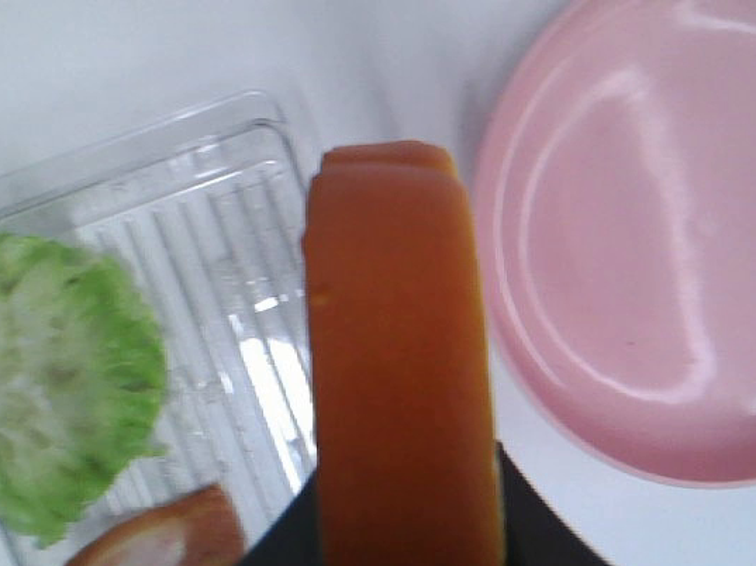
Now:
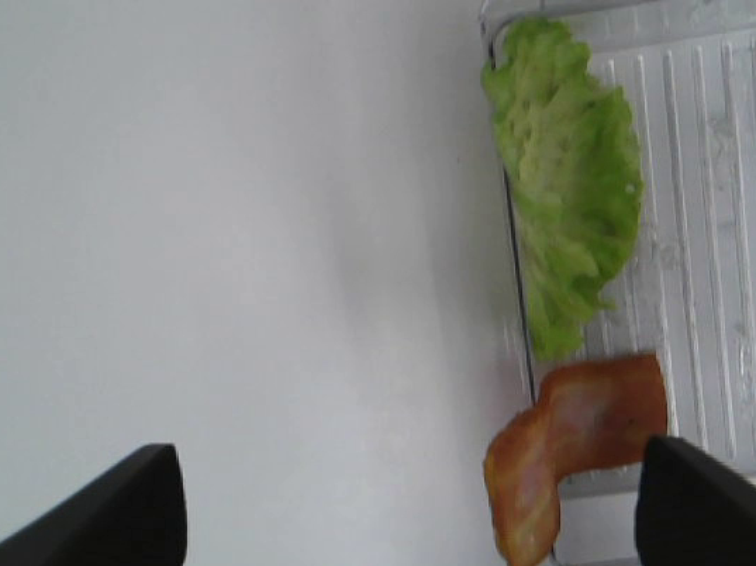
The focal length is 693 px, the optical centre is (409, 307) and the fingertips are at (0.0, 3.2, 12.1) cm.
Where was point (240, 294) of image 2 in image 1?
out of view
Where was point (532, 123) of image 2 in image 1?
out of view
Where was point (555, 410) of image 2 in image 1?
out of view
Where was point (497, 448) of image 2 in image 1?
out of view
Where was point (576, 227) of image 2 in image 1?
[98, 389]
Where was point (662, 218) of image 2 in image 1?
[193, 359]
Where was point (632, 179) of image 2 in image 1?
[150, 331]
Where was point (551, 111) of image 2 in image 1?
[21, 301]
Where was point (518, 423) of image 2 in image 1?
out of view
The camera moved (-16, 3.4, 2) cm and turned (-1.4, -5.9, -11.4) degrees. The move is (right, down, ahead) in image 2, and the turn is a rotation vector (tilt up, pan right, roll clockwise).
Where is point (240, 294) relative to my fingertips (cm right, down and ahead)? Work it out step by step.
In image 1: out of view, so can't triangulate
Estimated depth ≈ 28.5 cm
Right of the camera = (x - centre x) × depth / focal length = (240 - 409) × 28.5 / 693 = -7.0 cm
Down from the camera = (y - centre y) × depth / focal length = (294 - 307) × 28.5 / 693 = -0.5 cm
From the fingertips = (right, down, depth) - fingertips = (-7.0, -0.5, 28.5) - (0.0, 3.2, 12.1) = (-7.0, -3.7, 16.4) cm
Would the fingertips close on that exact spot? no
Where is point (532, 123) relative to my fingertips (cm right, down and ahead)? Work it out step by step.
In image 1: out of view, so can't triangulate
Estimated depth ≈ 23.7 cm
Right of the camera = (x - centre x) × depth / focal length = (532 - 409) × 23.7 / 693 = 4.2 cm
Down from the camera = (y - centre y) × depth / focal length = (123 - 307) × 23.7 / 693 = -6.3 cm
From the fingertips = (right, down, depth) - fingertips = (4.2, -6.3, 23.7) - (0.0, 3.2, 12.1) = (4.2, -9.5, 11.6) cm
Would the fingertips close on that exact spot? no
